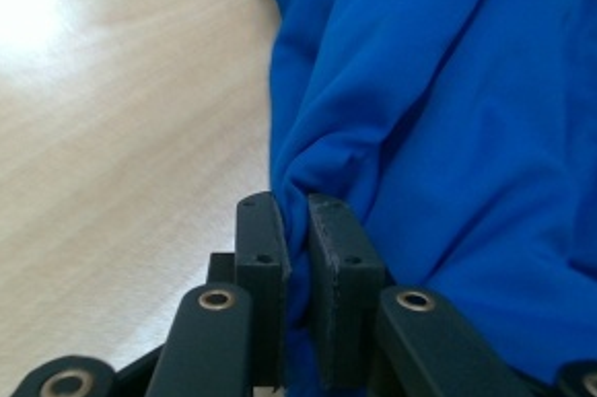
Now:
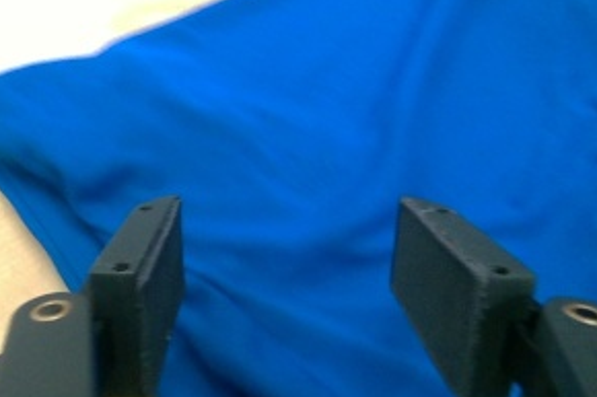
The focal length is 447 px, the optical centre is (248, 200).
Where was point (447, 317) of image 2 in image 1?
on the gripper
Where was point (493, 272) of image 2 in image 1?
on the gripper
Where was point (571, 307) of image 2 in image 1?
on the gripper
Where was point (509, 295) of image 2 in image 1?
on the gripper
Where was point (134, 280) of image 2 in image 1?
on the gripper
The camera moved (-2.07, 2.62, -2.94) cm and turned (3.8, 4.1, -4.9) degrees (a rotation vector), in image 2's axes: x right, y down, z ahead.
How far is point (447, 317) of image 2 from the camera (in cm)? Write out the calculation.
Same point in image 1: it moves with the camera, so can't triangulate
Estimated depth ~ 7.7 cm
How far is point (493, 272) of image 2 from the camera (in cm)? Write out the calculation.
Same point in image 1: it moves with the camera, so can't triangulate
Estimated depth ~ 6.9 cm
